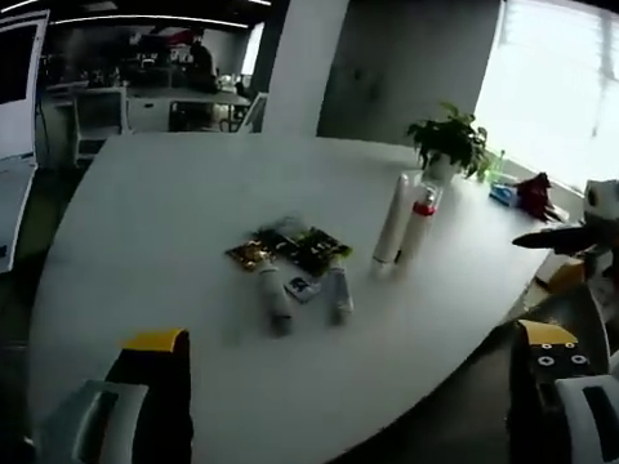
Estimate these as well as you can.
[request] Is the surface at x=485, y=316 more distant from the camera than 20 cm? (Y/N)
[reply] Y
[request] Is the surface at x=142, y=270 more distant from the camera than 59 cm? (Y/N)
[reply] N
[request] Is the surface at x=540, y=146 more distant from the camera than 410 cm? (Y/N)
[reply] N
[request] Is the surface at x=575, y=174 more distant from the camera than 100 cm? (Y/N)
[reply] Y
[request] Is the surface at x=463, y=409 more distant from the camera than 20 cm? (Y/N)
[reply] Y
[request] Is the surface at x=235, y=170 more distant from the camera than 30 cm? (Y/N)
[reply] Y
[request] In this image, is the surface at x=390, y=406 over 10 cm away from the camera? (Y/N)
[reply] Y
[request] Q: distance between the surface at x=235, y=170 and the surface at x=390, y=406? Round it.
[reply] 70 cm
